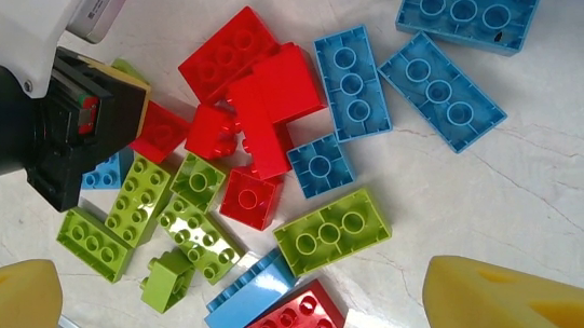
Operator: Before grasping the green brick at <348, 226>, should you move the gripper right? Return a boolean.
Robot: True
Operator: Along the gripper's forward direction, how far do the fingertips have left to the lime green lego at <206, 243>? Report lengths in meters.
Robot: 0.160 m
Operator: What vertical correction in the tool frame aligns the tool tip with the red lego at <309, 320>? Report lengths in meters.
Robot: 0.154 m down
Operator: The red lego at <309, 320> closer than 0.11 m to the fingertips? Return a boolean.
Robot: False
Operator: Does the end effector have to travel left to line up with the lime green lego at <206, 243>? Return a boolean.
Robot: True
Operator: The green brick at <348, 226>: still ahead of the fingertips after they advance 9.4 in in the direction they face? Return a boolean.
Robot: False
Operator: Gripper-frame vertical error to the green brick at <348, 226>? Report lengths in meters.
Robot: 0.095 m down
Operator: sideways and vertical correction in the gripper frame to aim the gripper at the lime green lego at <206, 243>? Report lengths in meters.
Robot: 0.021 m to the left / 0.136 m down
